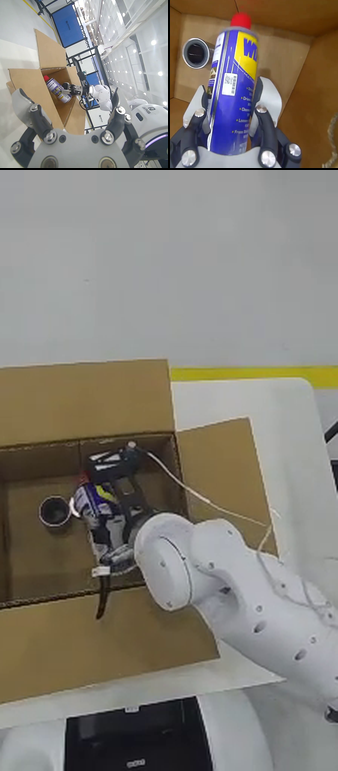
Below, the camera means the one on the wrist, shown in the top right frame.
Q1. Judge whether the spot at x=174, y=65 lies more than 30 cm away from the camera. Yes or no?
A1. No

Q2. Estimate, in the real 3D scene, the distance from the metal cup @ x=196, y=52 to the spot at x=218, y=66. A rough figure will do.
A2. 9 cm

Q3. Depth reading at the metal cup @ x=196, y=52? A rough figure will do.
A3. 17 cm

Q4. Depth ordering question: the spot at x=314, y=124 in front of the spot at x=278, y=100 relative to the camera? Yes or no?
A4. No

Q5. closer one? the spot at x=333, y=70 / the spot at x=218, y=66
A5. The spot at x=218, y=66

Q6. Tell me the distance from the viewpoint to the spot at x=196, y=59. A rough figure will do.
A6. 17 cm

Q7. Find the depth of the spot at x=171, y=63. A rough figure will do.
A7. 21 cm

